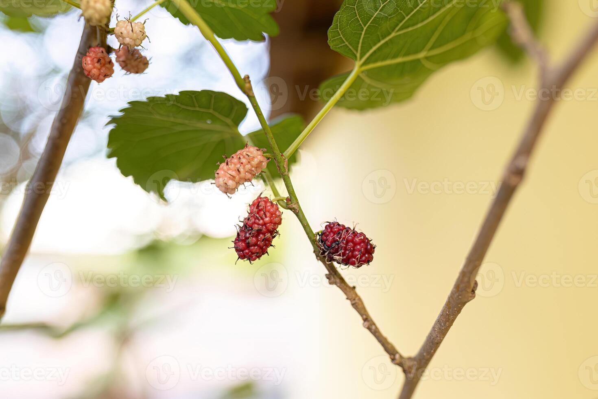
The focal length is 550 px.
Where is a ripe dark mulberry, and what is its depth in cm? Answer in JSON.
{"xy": [258, 229], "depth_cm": 18.3}
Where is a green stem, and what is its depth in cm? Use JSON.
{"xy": [324, 112], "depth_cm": 20.6}
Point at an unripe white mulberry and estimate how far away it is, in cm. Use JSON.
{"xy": [240, 169], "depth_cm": 17.8}
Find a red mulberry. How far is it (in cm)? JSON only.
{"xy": [345, 245], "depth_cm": 17.6}
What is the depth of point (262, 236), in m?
0.184
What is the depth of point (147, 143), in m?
0.253
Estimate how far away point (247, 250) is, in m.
0.184
